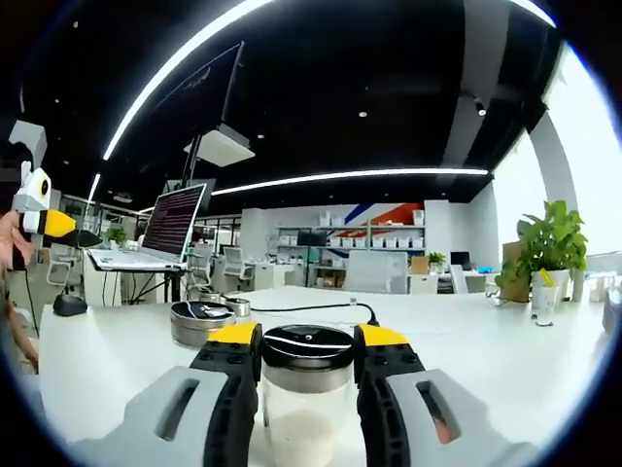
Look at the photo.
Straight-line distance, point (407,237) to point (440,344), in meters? 4.749
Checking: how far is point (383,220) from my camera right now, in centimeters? 495.3
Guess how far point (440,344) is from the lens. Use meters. 0.304
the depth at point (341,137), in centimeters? 303.0
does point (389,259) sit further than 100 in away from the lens No.
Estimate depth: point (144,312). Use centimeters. 34.4
